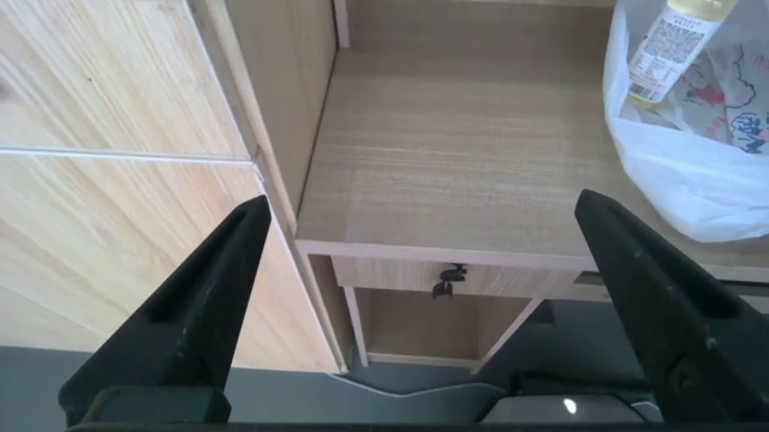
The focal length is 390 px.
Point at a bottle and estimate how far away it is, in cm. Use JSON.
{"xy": [653, 66], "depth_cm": 46.4}
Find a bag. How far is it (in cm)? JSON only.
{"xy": [701, 179], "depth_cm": 36.9}
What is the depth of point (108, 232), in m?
0.407
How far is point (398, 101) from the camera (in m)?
0.508
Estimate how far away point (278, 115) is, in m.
0.330
